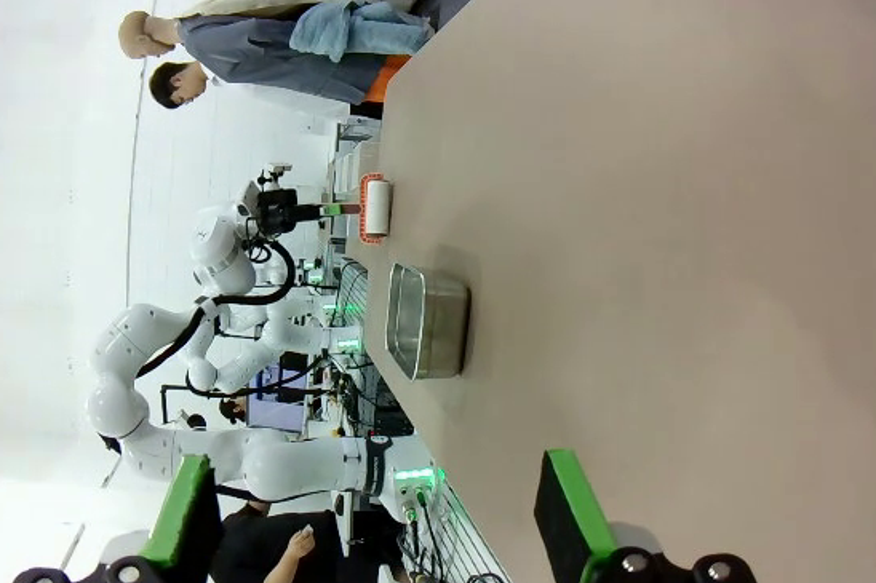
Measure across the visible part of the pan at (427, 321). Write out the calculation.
True span: about 11.9 cm
Opposite edges: (422, 378), (432, 270)
Span in the image = sqrt((432 - 422)^2 + (378 - 270)^2) = 108 px
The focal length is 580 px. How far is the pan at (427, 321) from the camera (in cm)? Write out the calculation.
Depth = focal length * true span / span in the image = 580 * 11.9 / 108 = 63.9 cm
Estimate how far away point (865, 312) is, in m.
0.178
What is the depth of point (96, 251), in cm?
446.2
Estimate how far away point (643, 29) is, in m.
0.330
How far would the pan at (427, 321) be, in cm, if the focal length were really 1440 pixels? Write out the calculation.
Depth = focal length * true span / span in the image = 1440 * 11.9 / 108 = 158.7 cm
